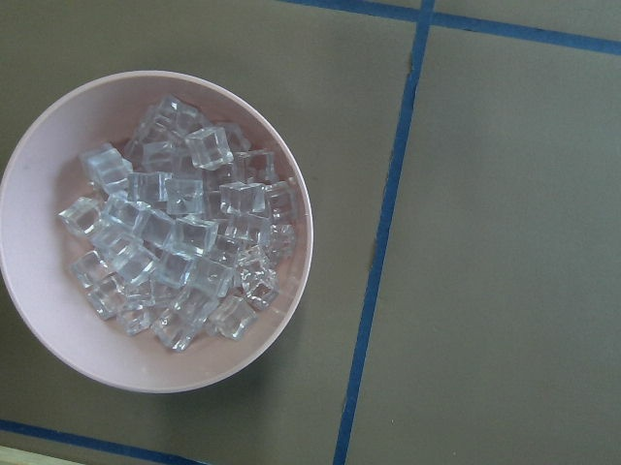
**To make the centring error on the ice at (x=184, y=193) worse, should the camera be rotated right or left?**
right

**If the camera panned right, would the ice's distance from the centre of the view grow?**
yes

